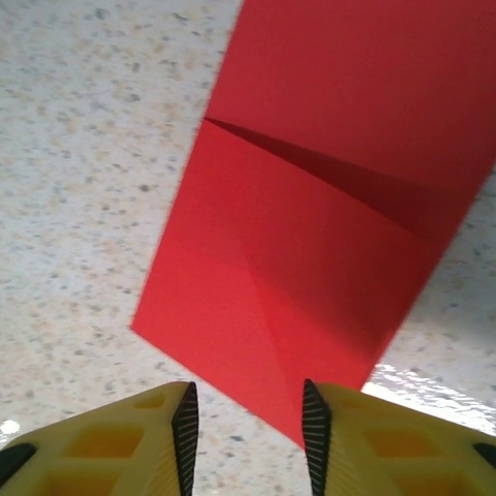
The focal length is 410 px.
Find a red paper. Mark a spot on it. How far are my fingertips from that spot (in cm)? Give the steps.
Where the fingertips would meet: pixel (251, 402), depth: about 9.3 cm
Red paper: pixel (362, 118), depth: about 13.0 cm
Ahead = object depth - fingertip depth = 13.0 - 9.3 = 3.7 cm
Right of the fingertips: about 3.6 cm
Down from the fingertips: about -7.8 cm
Total distance = sqrt(ahead^2 + right^2 + down^2) = sqrt(3.7^2 + 3.6^2 + (-7.8)^2) = 9.4 cm
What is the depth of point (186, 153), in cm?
15.9
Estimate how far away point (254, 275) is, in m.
0.154
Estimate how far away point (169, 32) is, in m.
0.155
